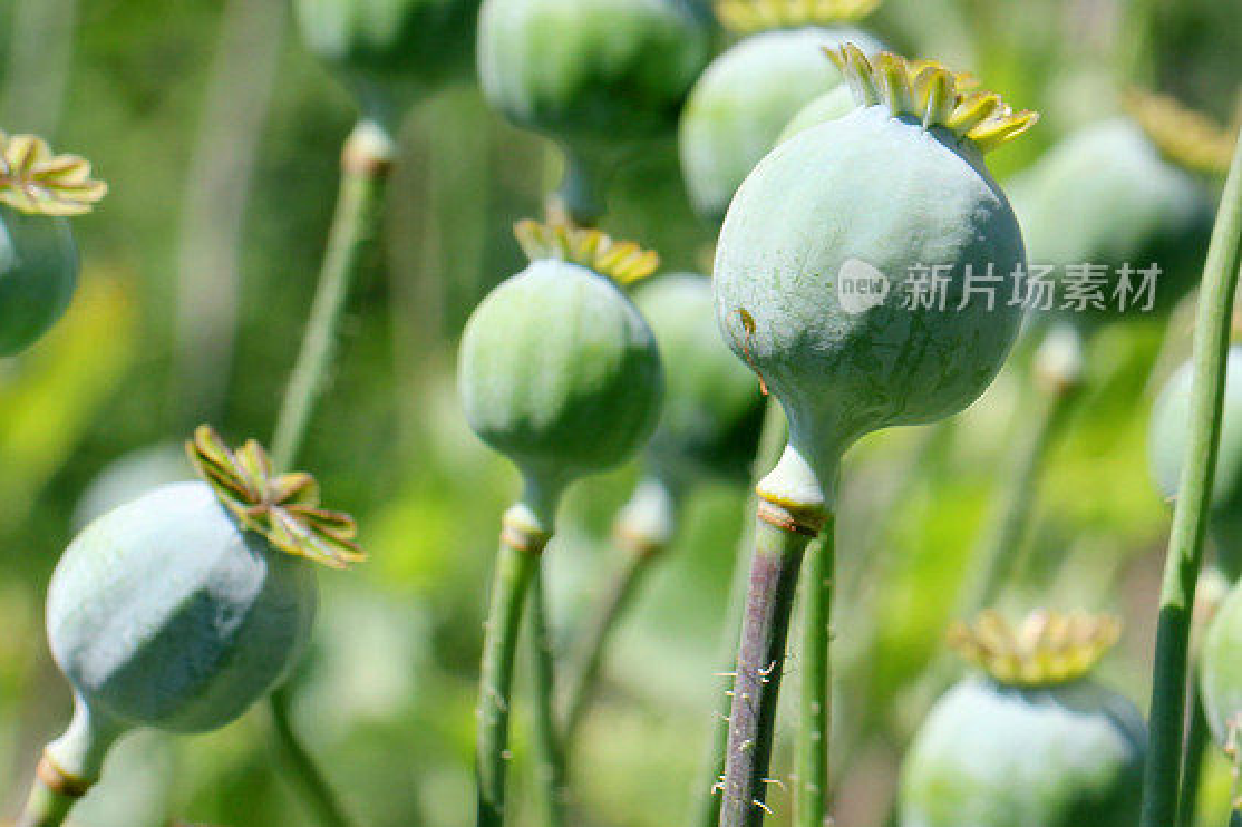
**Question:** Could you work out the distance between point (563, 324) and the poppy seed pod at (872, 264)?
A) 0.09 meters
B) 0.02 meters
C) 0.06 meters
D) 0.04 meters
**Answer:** C) 0.06 meters

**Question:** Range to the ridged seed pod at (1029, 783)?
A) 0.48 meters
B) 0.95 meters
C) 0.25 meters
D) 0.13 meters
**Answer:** A) 0.48 meters

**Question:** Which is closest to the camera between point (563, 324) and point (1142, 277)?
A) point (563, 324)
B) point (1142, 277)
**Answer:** A) point (563, 324)

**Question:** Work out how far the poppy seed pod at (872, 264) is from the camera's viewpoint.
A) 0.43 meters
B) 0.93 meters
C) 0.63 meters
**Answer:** A) 0.43 meters

